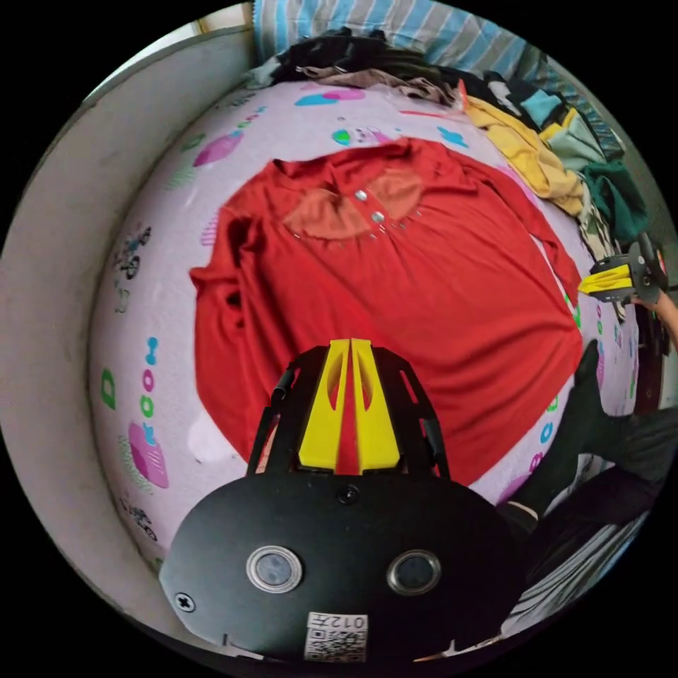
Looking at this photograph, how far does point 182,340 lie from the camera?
0.224m

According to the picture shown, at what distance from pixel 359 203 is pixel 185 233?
0.922ft

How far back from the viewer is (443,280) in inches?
8.66

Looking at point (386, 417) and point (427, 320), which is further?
point (427, 320)

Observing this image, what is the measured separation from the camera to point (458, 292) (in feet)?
0.718

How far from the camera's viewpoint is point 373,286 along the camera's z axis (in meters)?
0.220

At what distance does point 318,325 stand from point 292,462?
0.170 meters

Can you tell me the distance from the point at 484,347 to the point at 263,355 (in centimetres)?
26.2

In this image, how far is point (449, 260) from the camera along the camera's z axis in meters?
0.222

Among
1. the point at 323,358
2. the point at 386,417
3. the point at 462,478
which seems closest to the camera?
the point at 386,417

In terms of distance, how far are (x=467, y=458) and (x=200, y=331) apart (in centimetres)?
38.6

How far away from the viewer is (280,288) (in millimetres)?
221

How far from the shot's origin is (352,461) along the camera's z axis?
208 millimetres

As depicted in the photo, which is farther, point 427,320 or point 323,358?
point 427,320

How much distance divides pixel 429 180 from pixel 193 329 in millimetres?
411

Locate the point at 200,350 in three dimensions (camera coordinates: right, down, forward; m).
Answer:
(-0.182, 0.007, 0.220)

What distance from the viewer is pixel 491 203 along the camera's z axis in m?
0.226

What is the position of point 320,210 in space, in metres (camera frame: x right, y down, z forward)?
(-0.026, -0.171, 0.219)

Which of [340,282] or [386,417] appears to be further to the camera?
[340,282]

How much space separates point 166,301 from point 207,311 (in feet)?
0.311

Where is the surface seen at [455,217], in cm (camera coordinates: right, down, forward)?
(16.6, -18.5, 22.6)

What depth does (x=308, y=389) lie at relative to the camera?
0.289ft

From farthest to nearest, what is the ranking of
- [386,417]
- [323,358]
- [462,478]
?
[462,478]
[323,358]
[386,417]
